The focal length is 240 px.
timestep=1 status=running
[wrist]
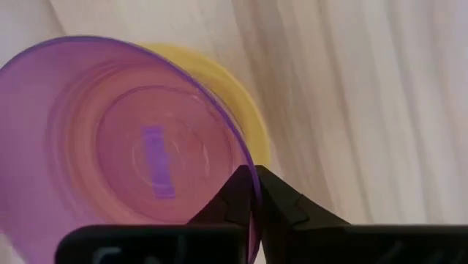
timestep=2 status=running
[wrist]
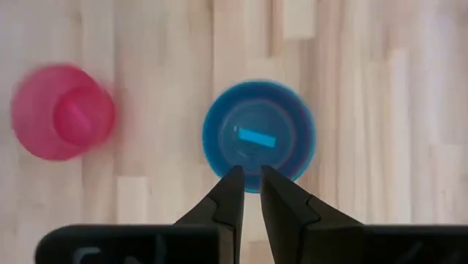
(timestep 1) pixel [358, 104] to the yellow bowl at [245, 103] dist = 74 millimeters.
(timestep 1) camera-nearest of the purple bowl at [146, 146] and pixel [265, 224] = Pixel [265, 224].
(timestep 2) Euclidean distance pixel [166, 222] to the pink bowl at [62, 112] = 208 millimeters.
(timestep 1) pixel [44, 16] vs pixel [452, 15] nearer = Pixel [452, 15].
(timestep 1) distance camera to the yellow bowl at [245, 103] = 159 millimeters.
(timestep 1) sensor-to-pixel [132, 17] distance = 155 millimeters.
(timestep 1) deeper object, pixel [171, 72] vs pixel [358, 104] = Pixel [358, 104].
